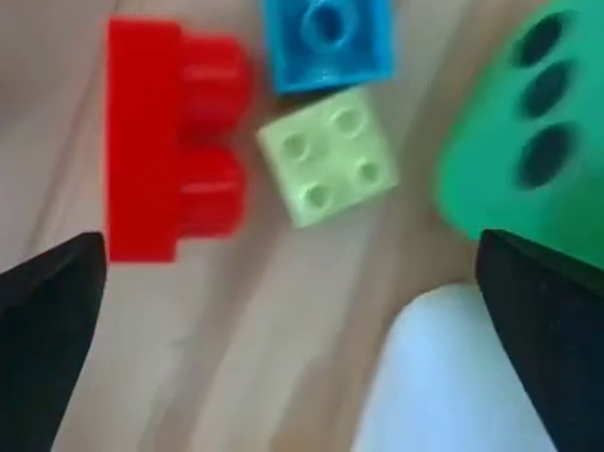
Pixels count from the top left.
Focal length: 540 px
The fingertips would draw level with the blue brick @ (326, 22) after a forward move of fifty millimetres.
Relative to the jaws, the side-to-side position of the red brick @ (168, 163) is thirty millimetres left.
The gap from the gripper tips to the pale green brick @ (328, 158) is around forty-six millimetres.
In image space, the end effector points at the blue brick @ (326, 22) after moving up.
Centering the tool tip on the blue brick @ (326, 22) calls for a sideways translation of eleven millimetres right.
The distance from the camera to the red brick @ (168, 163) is one hundred thirty-six millimetres.
